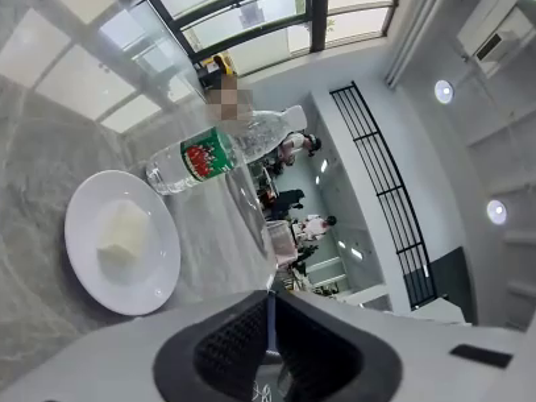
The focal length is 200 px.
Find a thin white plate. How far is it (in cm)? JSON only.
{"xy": [132, 289], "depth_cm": 17.6}
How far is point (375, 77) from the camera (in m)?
4.824
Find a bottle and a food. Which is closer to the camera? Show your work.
Bottle: pixel (206, 156), depth ≈ 24.8 cm
Food: pixel (121, 243), depth ≈ 18.3 cm
Comparison: 18.3 < 24.8
Closer: food
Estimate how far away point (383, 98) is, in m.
4.744
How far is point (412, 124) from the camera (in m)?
4.515
